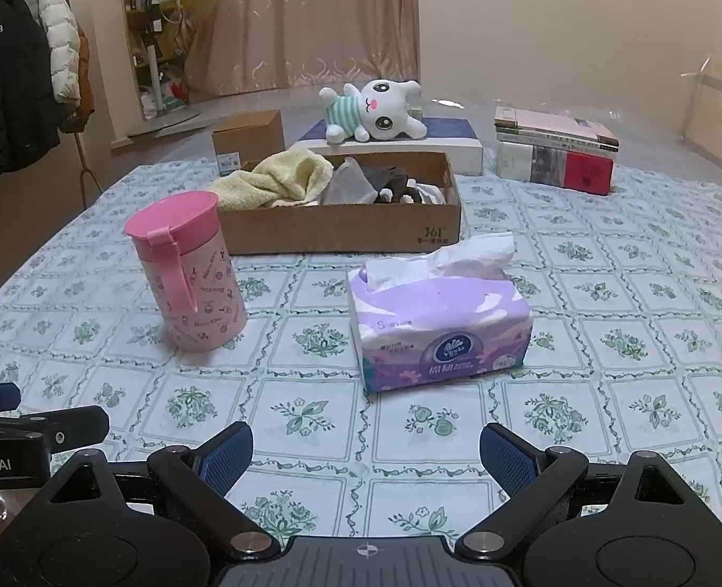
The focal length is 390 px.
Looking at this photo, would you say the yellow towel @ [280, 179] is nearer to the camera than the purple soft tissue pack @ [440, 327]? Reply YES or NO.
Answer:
NO
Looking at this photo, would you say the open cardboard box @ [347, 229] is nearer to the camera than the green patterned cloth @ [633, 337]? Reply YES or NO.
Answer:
NO
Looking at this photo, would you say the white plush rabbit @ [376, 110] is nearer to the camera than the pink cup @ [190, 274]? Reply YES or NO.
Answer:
NO
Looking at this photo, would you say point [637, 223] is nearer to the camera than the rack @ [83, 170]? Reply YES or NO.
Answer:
YES
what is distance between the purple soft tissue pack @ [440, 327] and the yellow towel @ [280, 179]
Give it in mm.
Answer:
Looks like 331 millimetres.
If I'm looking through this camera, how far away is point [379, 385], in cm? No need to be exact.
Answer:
30 centimetres from the camera.
